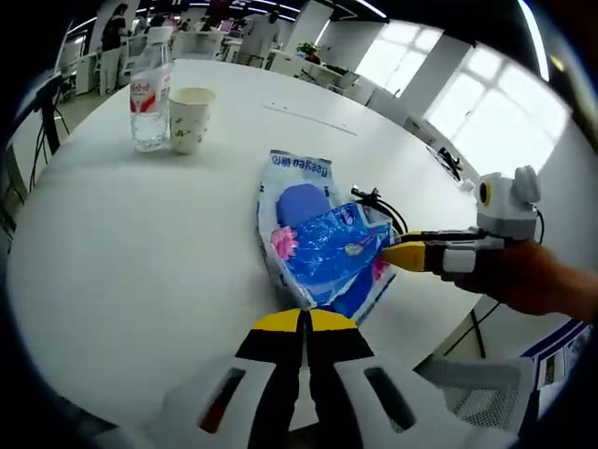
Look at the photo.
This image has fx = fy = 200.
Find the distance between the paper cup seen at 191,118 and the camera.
18.4 cm
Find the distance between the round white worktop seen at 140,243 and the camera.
14.0 cm
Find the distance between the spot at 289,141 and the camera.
35.1 cm
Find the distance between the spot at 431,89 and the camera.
195.9 cm
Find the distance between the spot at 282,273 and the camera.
15.8 cm
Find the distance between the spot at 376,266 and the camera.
18.8 cm
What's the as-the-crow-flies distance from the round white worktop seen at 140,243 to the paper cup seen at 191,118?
15.3 cm
